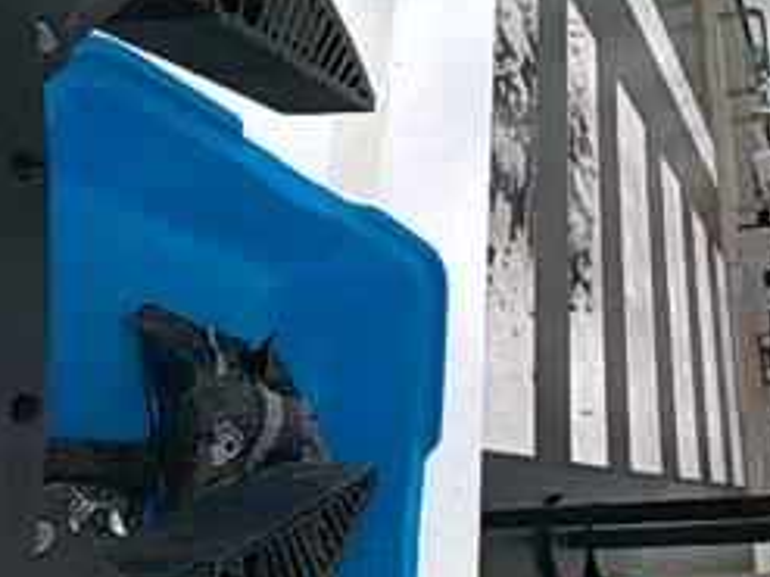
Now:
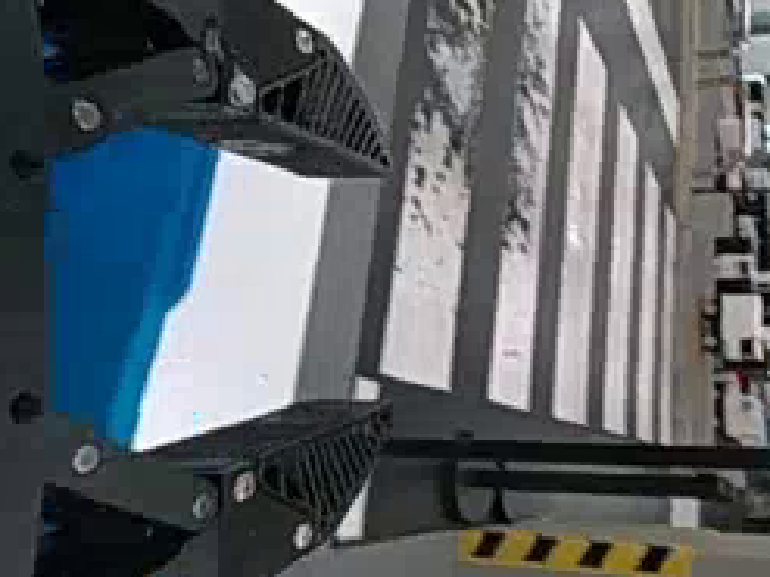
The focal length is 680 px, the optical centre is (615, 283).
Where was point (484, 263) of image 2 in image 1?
[555, 328]
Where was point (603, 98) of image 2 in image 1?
[644, 151]
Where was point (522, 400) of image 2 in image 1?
[601, 457]
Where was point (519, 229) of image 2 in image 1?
[582, 290]
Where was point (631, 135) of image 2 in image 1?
[673, 183]
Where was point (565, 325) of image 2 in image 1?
[634, 378]
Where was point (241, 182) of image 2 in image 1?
hidden
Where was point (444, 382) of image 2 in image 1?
[529, 448]
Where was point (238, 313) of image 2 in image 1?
hidden
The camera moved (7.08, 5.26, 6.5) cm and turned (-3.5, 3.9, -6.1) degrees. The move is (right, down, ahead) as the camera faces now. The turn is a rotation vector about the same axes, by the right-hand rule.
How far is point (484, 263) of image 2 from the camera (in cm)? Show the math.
In image 1: (555, 328)
Lens distortion: small
With the camera's turn undone = (555, 328) rotated by (3.5, -3.9, 6.1) degrees = (506, 278)
Shift in x = 506 - 484 = 22 px
Pixels from centre = 506 - 615 = -109 px
Depth = (focal length * move right - pixels from centre * move ahead) / shift = (680 * 7.08 - (-109) * 6.5) / 22 = (4814.4 - (-708.5)) / 22 = 5522.9 / 22 = 251.0 cm
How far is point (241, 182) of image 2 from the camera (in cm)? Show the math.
In image 1: hidden, so can't triangulate
Depth by eye: about 45.6 cm
